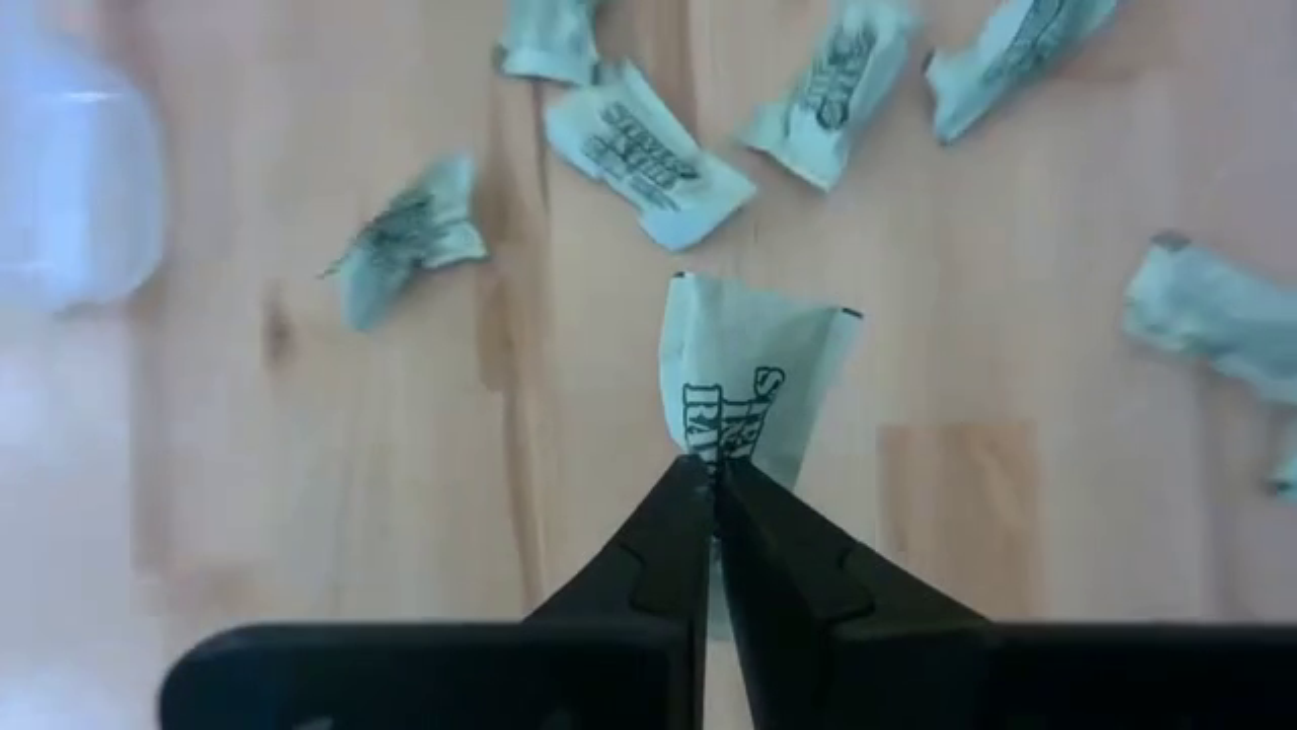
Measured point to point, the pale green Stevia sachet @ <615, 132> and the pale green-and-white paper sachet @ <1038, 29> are 11.2 centimetres apart.
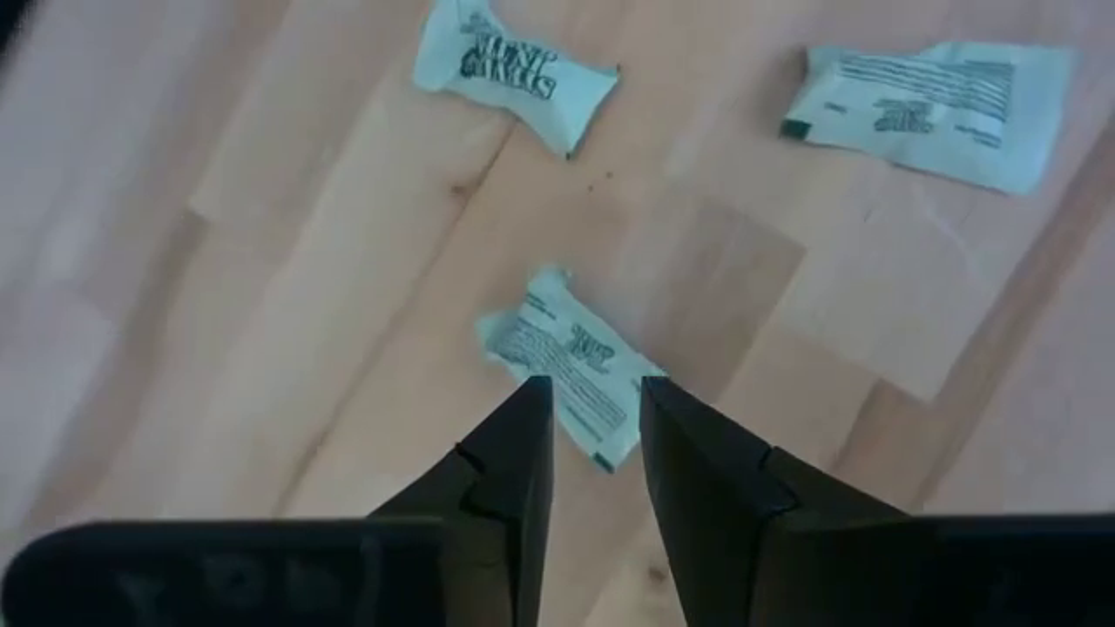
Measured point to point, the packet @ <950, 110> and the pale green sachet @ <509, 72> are 11.1 centimetres apart.
